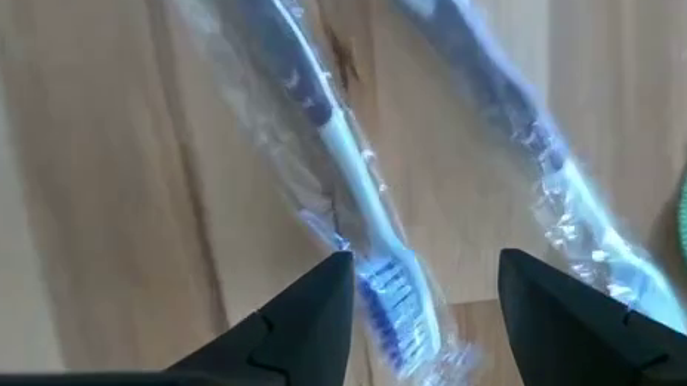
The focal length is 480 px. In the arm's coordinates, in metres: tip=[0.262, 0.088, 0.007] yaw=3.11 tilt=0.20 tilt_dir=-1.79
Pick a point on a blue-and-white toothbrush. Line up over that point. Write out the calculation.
Blue-and-white toothbrush: pixel (394, 281)
Going straight down, the gripper lands at: (430, 253)
Offset right in the image ≈ -0.009 m
Offset up in the image ≈ -0.007 m
Image right, in the arm's axes = (cos(yaw), sin(yaw)) = (cos(3.11), sin(3.11)) = (-1.000, 0.032)
Image up, in the arm's axes = (-sin(yaw), cos(yaw)) = (-0.032, -1.000)
Move = offset right × image right + offset up × image up = -0.009 × (-1.000, 0.032) + (-0.007) × (-0.032, -1.000) = (0.009, 0.007) m
Goal = tip + move = (0.262, 0.088) + (0.009, 0.007) = (0.271, 0.095) m
Length of the move = √(0.009² + 0.007²) = 0.011 m
Lined up before moving (within 0.02 m)? 0.011 < 0.02, so yes
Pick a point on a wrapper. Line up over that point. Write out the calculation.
Wrapper: pixel (279, 90)
Going straight down, the gripper lands at: (430, 253)
Offset right in the image ≈ -0.035 m
Offset up in the image ≈ 0.039 m
Image right, in the arm's axes = (cos(yaw), sin(yaw)) = (cos(3.11), sin(3.11)) = (-1.000, 0.032)
Image up, in the arm's axes = (-sin(yaw), cos(yaw)) = (-0.032, -1.000)
Move = offset right × image right + offset up × image up = -0.035 × (-1.000, 0.032) + 0.039 × (-0.032, -1.000) = (0.034, -0.040) m
Goal = tip + move = (0.262, 0.088) + (0.034, -0.040) = (0.296, 0.048) m
Length of the move = √(0.034² + (-0.040)²) = 0.052 m
Lined up before moving (within 0.02 m)? 0.052 ≥ 0.02, so no
